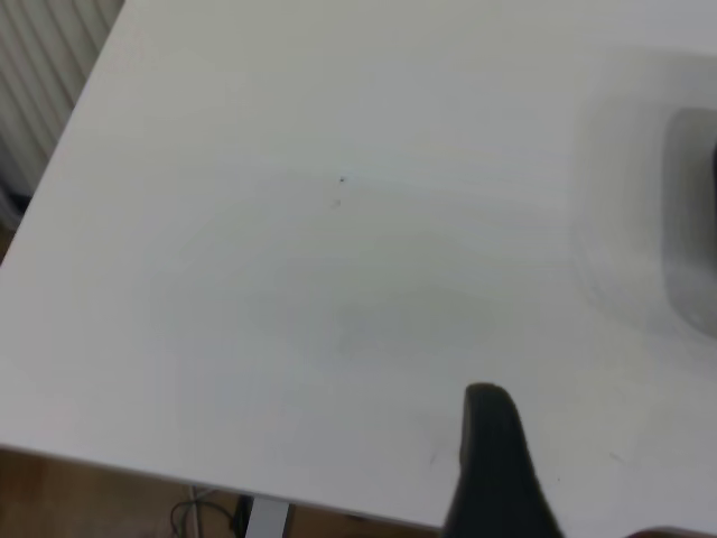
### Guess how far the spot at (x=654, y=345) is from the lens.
Roughly 0.448 meters.

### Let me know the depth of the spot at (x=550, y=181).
Depth: 0.518 meters.

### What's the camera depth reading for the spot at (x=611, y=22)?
The spot at (x=611, y=22) sits about 0.614 meters away.

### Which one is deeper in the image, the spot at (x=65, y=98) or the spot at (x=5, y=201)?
I think the spot at (x=5, y=201).

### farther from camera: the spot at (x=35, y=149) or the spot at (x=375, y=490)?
The spot at (x=35, y=149) is deeper.

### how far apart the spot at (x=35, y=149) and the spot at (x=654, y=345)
About 0.819 meters.

